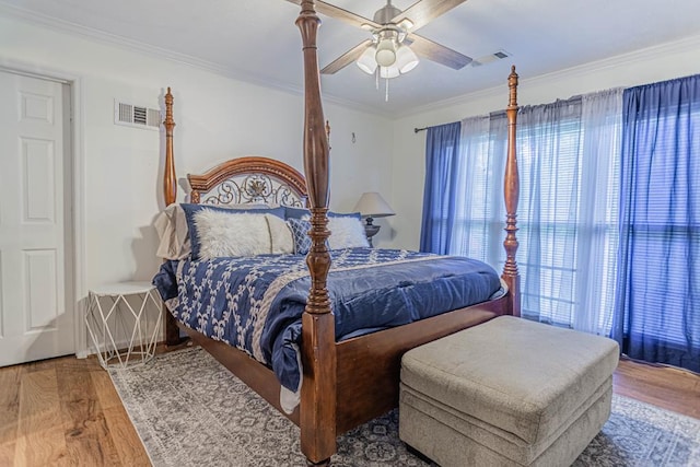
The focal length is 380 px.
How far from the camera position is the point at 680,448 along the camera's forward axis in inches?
71.7

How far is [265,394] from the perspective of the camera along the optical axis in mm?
1849

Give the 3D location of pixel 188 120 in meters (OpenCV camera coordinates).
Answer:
(-1.43, -1.00, 3.34)

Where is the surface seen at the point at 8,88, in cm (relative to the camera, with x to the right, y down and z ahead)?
(-237, -101, 261)

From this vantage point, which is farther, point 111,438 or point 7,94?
point 7,94

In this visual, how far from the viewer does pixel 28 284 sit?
107 inches

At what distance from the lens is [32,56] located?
103 inches

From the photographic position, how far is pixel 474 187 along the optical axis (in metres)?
4.10

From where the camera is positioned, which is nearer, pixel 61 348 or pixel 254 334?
pixel 254 334

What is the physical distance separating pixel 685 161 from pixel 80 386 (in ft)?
14.6

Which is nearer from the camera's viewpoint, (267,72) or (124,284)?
(124,284)

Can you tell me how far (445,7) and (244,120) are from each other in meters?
2.37

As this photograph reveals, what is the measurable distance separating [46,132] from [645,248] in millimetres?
4623

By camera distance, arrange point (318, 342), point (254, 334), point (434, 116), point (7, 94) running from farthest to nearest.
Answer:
point (434, 116)
point (7, 94)
point (254, 334)
point (318, 342)

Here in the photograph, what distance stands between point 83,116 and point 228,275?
1.79m

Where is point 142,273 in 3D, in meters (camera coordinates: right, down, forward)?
(-1.73, 0.34, 3.13)

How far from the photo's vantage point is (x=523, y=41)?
2.85m

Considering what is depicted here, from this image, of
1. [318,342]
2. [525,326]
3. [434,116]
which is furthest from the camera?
[434,116]

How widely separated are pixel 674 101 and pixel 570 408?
2635 mm

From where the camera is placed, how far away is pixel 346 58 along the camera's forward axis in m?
2.51

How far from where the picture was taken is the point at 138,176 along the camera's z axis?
3.08m

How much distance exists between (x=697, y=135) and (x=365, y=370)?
9.72 feet

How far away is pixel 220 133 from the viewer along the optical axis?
11.6ft
